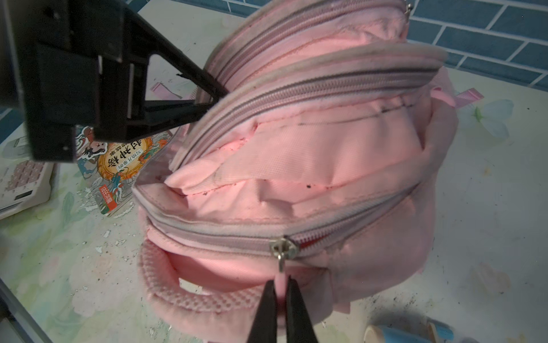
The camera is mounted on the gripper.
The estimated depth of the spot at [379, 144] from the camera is 10 centimetres.
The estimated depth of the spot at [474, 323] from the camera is 24 centimetres.
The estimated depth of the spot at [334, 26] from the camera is 12 centimetres.
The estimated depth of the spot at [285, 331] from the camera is 8 centimetres.
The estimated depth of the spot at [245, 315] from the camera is 8 centimetres.
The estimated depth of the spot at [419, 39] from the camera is 40 centimetres.
